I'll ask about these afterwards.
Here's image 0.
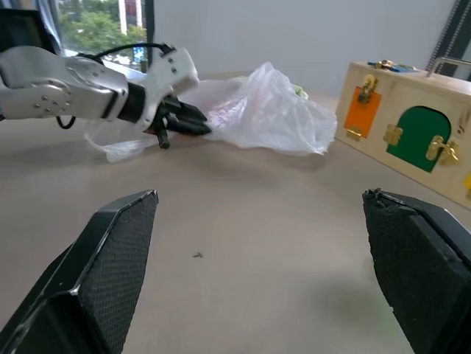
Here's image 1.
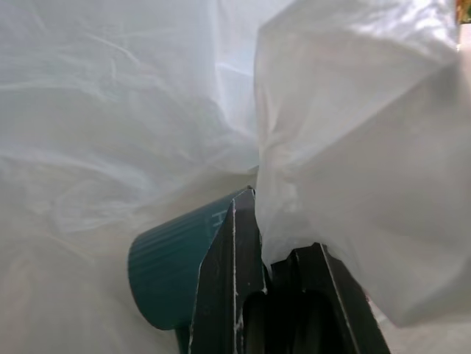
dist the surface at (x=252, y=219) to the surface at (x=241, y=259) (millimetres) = 10
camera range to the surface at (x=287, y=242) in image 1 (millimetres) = 65
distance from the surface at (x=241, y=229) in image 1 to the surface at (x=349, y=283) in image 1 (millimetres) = 26
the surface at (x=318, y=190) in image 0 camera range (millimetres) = 351
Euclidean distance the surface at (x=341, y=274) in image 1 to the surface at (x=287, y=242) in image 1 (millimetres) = 13
